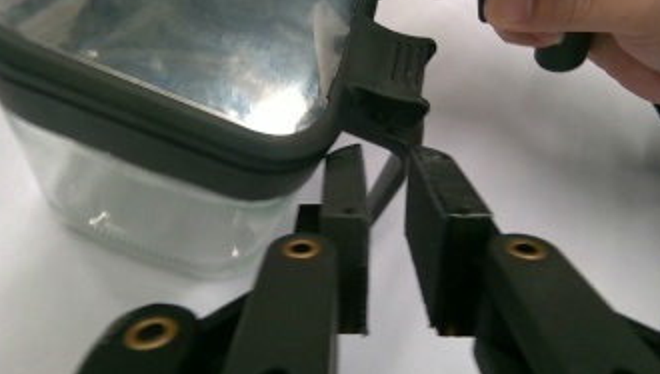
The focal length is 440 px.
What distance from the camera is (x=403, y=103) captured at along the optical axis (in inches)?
4.13

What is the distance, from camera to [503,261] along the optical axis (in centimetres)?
6.9

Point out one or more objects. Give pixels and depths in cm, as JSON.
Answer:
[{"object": "dark-framed lid", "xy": [179, 27], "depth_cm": 9.0}]

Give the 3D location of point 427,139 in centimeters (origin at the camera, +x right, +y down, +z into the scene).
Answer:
(4.9, -2.4, 21.7)

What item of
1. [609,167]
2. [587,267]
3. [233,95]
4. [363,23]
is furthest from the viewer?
[609,167]

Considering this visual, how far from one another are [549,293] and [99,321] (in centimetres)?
12.9

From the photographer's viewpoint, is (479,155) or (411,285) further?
(479,155)

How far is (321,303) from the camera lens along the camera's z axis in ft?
0.201

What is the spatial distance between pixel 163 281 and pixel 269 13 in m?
0.095

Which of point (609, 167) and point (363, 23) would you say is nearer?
point (363, 23)

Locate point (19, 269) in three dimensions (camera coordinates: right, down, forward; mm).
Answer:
(-95, 25, 135)

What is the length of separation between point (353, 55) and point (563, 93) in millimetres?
227

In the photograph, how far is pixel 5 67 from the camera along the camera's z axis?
3.00 inches

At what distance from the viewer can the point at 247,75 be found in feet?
0.295

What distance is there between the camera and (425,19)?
0.263m

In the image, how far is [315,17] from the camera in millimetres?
105

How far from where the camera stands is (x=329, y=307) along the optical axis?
0.061 metres

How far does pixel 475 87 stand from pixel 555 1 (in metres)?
0.110
